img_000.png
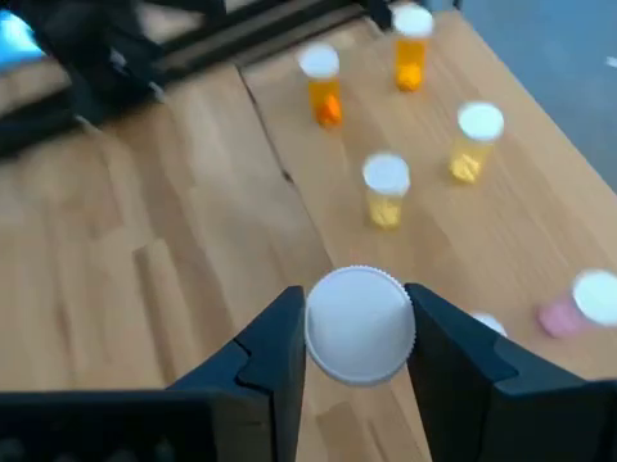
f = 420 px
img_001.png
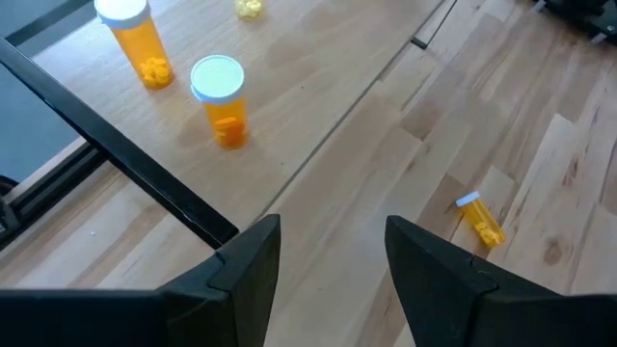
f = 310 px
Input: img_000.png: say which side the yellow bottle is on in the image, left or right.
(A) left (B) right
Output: B
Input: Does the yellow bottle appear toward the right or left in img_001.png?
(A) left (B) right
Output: A
